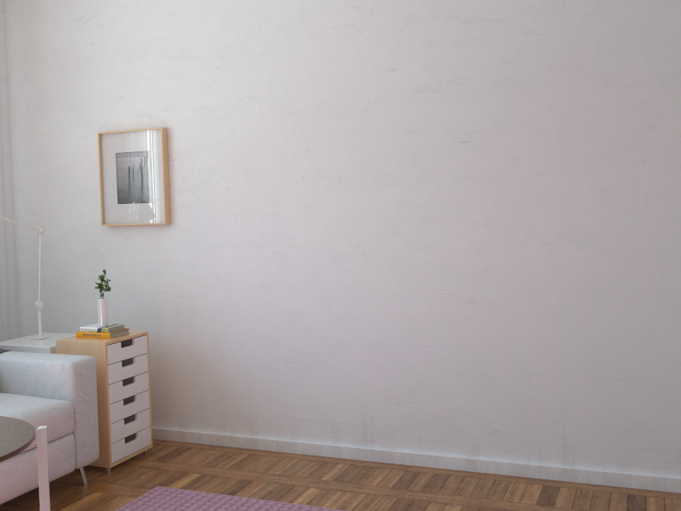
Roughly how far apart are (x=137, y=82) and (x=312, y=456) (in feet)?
7.30

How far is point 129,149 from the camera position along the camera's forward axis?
168 inches

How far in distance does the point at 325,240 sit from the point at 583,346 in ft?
4.33

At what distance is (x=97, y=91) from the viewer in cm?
437

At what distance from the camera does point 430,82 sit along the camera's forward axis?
366 cm

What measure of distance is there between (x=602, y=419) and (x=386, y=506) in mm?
1031

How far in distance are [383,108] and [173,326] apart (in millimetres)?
1657

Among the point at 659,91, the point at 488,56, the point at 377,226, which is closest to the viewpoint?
the point at 659,91

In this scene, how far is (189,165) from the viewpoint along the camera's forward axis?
418 cm

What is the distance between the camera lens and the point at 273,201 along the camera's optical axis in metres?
4.01

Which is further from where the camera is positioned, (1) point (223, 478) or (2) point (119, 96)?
(2) point (119, 96)

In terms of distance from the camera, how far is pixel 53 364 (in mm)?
3535

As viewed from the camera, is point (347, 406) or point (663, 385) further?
point (347, 406)

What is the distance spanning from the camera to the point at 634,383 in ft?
11.2

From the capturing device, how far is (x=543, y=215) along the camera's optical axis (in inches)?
138

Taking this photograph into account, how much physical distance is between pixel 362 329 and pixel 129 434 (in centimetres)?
128

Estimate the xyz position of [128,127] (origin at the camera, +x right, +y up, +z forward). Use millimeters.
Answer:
(-1178, 715, 4308)

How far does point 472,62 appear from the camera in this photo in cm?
358

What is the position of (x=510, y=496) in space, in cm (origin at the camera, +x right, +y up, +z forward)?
(73, -103, 337)

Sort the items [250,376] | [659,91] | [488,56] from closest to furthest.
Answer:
[659,91]
[488,56]
[250,376]

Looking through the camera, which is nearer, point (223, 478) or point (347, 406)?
point (223, 478)

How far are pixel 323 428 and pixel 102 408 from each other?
109 cm

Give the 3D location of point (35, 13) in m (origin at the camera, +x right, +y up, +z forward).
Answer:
(-1.78, 1.41, 4.50)
